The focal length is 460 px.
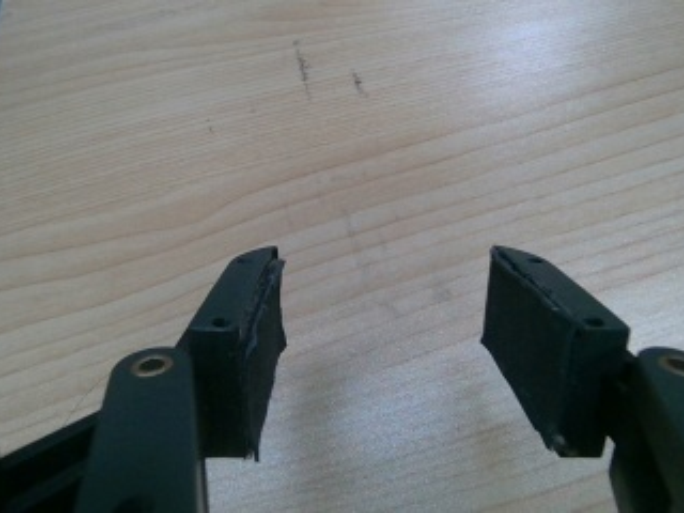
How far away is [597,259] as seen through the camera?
0.141 m

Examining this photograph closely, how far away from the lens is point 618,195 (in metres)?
0.152

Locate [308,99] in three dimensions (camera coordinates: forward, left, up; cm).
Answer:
(19.0, 1.4, 6.5)

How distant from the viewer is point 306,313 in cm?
14.0

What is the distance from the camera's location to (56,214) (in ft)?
0.560

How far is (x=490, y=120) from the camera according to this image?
6.86 inches

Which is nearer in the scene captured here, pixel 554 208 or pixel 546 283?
pixel 546 283

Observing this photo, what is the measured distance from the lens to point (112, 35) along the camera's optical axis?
9.00 inches

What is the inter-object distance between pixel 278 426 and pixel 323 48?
0.162 metres

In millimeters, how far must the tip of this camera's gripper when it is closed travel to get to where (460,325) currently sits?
36

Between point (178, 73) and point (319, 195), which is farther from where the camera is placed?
point (178, 73)

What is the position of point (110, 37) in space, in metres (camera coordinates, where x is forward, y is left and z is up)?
(0.228, 0.116, 0.110)

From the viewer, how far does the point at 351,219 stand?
15.7 centimetres

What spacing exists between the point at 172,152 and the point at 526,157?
0.134 m

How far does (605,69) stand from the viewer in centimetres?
18.3

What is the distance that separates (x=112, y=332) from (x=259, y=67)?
12.9 cm

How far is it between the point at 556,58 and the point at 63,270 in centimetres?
20.5

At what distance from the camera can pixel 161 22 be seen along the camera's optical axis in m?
0.230

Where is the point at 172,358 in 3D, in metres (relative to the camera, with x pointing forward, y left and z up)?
(0.068, 0.025, -0.015)

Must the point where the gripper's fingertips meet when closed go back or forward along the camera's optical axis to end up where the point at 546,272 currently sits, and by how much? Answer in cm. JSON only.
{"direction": "back", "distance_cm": 2.7}

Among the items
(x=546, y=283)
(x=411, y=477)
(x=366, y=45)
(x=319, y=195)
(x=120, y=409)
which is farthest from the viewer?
(x=366, y=45)

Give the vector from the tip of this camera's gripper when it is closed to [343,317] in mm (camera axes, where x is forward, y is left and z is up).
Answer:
(26, 8, -12)

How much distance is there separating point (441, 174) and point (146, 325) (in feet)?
0.362

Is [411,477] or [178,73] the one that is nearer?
[411,477]

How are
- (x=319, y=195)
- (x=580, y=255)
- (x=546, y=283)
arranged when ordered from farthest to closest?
(x=319, y=195), (x=580, y=255), (x=546, y=283)

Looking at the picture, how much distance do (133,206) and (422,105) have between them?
0.382 feet

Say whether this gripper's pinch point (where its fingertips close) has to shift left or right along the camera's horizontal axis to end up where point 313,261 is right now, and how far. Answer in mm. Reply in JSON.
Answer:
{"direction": "left", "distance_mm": 18}
